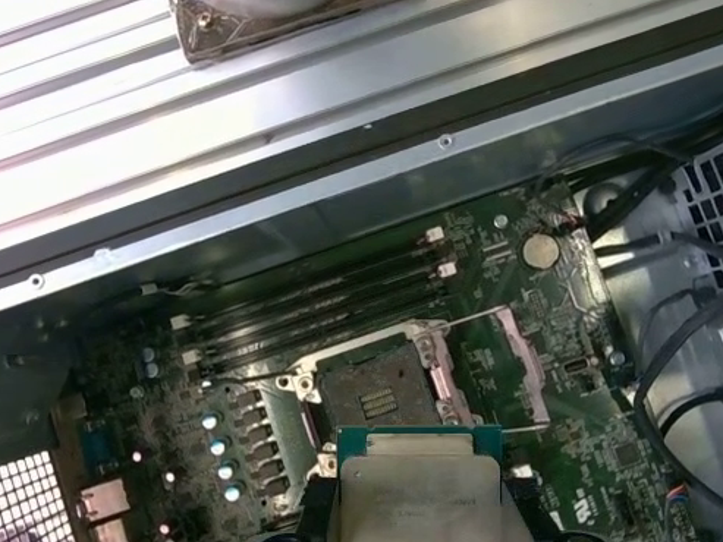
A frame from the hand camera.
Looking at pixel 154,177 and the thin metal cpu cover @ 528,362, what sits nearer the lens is the thin metal cpu cover @ 528,362.
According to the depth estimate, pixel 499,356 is 0.323 m from the camera.
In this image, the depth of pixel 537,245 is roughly 0.322 m.
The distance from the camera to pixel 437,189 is 0.286 m.
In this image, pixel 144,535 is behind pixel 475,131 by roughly 0.132 m.
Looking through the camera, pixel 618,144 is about 0.317 m away.
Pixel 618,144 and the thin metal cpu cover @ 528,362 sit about 0.139 m from each other.
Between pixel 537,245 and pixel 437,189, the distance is 0.075 m.
